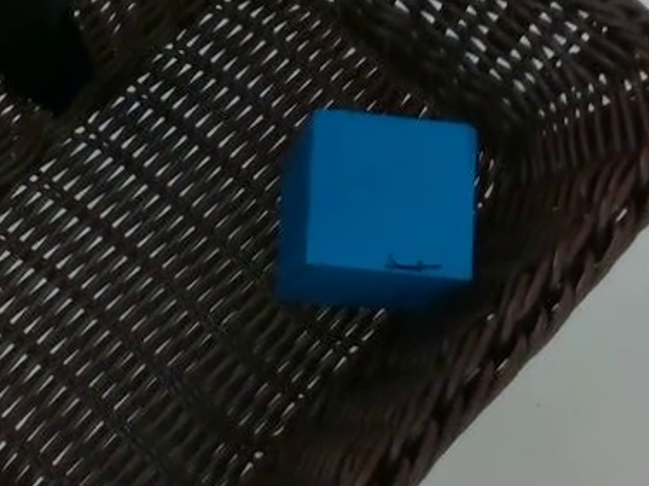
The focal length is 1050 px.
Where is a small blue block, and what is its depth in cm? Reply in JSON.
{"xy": [376, 222], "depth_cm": 37.4}
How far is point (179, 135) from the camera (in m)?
0.470
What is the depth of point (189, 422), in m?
0.420
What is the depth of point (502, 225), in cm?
41.3
